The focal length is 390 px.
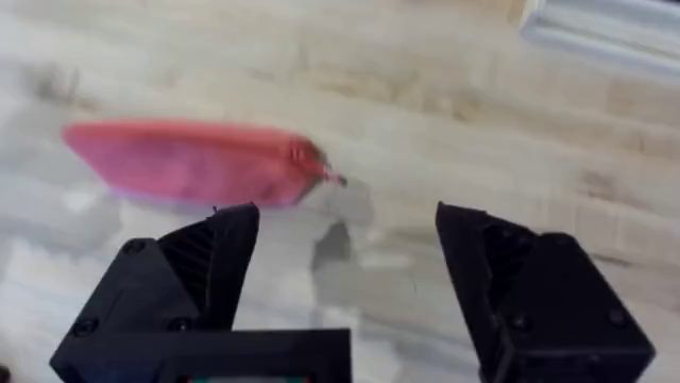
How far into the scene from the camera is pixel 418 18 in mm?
434

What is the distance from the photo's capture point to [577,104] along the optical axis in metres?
0.405

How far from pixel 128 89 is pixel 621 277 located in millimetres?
557

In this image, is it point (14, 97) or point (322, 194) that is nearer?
point (322, 194)

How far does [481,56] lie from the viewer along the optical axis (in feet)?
1.382

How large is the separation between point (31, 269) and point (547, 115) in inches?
22.61

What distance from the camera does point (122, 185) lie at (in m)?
0.377

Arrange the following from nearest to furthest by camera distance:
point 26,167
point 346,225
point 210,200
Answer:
point 210,200
point 346,225
point 26,167

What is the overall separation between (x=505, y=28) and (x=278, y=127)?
27.0 centimetres

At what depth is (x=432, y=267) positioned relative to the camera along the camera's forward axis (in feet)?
1.282

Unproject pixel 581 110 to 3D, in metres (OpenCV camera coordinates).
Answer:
(0.247, -0.079, 0.404)

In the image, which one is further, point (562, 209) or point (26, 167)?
point (26, 167)

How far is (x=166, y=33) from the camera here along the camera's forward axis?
0.453m

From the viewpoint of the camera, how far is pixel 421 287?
1.275 ft

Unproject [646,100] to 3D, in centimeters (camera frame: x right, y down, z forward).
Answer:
(31.2, -8.9, 40.1)

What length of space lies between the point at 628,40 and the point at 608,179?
148mm

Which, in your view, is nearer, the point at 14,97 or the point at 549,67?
the point at 549,67

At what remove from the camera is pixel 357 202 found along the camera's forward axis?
406 mm

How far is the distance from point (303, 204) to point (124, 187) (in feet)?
0.573

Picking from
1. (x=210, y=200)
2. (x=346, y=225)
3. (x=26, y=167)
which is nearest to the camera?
(x=210, y=200)

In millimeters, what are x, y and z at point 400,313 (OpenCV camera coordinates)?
(55, 127, 387)

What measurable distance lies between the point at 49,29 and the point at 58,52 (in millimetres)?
35

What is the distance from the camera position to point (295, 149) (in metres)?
0.344
